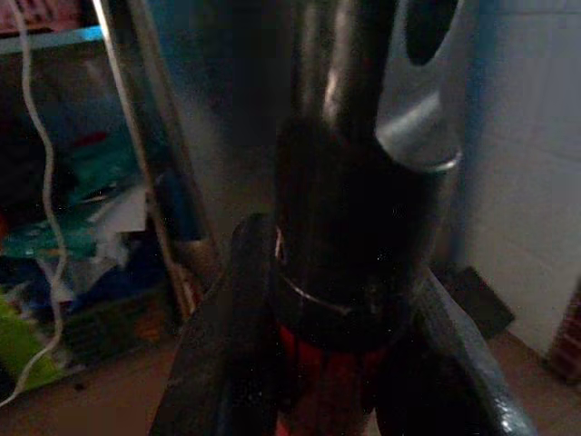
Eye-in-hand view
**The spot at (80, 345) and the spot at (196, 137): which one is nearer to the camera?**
The spot at (196, 137), by the look of it.

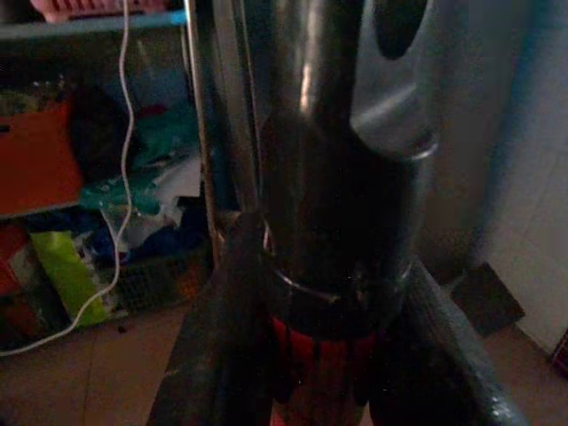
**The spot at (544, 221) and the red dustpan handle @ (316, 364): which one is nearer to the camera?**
The red dustpan handle @ (316, 364), by the look of it.

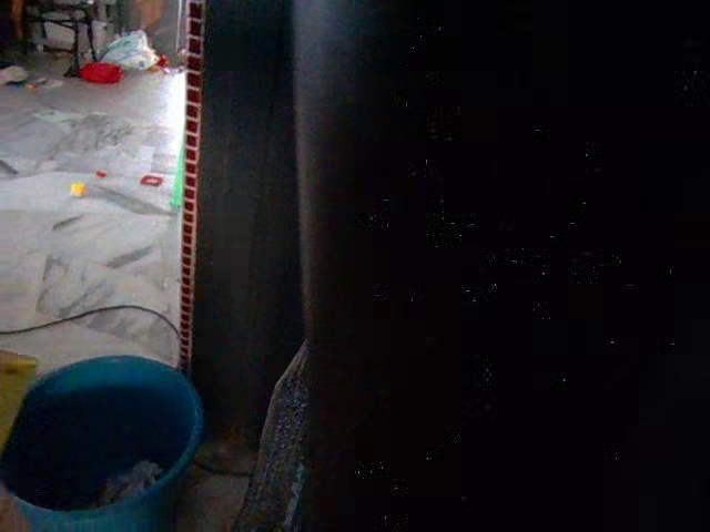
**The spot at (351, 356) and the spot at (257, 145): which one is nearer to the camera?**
The spot at (351, 356), by the look of it.

